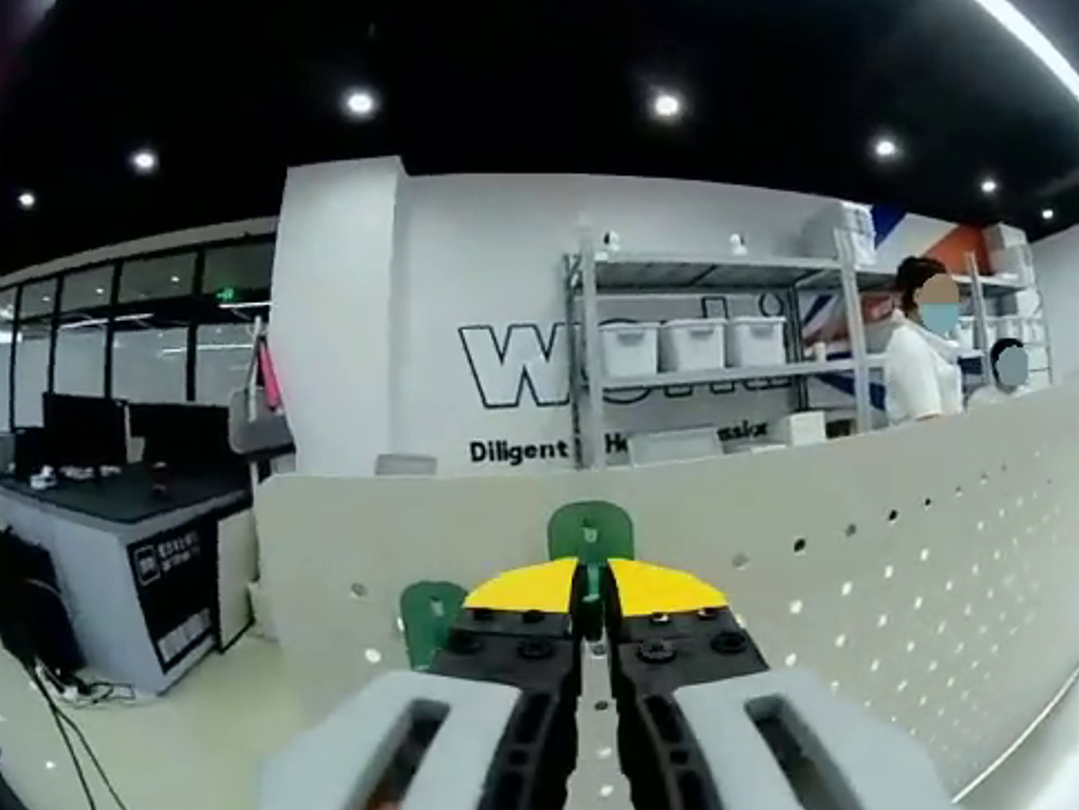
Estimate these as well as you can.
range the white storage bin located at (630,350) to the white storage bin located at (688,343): 28 centimetres.
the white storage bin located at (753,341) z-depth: 219 centimetres.
